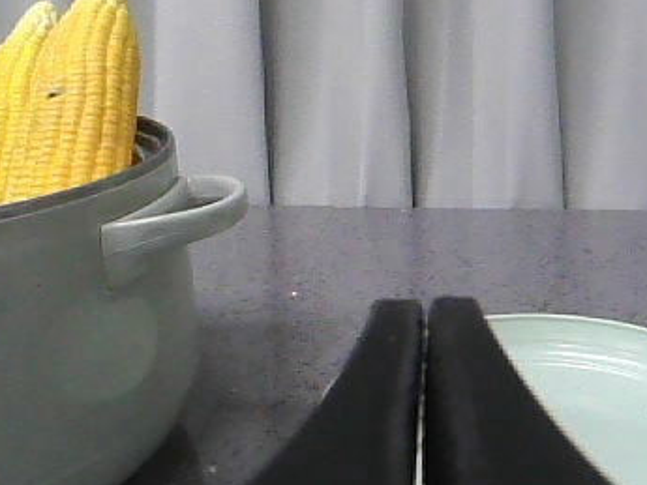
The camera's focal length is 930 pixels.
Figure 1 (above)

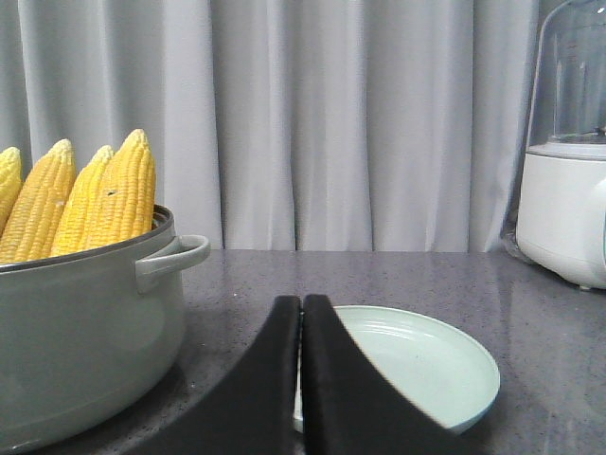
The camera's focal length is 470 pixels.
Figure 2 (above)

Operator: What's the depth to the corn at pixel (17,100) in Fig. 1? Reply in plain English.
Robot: In camera coordinates, the corn at pixel (17,100) in Fig. 1 has a depth of 441 millimeters.
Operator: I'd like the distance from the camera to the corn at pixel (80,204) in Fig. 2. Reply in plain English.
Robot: The range from the camera to the corn at pixel (80,204) in Fig. 2 is 418 millimeters.
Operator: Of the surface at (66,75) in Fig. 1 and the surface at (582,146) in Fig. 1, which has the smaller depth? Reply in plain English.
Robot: Of the two, the surface at (66,75) in Fig. 1 and the surface at (582,146) in Fig. 1, the one nearest the camera is the surface at (66,75) in Fig. 1.
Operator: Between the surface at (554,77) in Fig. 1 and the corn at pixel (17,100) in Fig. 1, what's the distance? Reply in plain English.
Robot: The segment joining the surface at (554,77) in Fig. 1 and the corn at pixel (17,100) in Fig. 1 has a length of 435 millimeters.
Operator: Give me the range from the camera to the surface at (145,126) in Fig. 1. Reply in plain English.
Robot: The picture puts the surface at (145,126) in Fig. 1 at a depth of 445 millimeters.
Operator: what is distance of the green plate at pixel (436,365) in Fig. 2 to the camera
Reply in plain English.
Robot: The green plate at pixel (436,365) in Fig. 2 has a depth from the camera of 391 millimeters.
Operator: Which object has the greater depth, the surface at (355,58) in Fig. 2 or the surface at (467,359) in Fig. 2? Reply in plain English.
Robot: Ranking the surface at (355,58) in Fig. 2 and the surface at (467,359) in Fig. 2 by depth, the farther comes out as the surface at (355,58) in Fig. 2.
